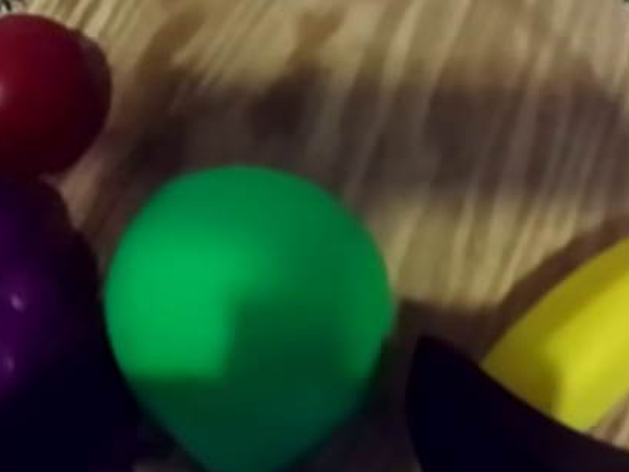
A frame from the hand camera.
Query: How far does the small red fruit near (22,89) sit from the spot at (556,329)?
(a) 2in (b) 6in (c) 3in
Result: b
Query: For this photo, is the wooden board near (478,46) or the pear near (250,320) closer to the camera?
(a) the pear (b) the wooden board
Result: a
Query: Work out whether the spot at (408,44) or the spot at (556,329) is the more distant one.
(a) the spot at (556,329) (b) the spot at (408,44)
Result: b
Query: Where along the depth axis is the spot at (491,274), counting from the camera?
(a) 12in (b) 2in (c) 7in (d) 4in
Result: c
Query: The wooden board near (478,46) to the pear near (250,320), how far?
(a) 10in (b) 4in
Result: b
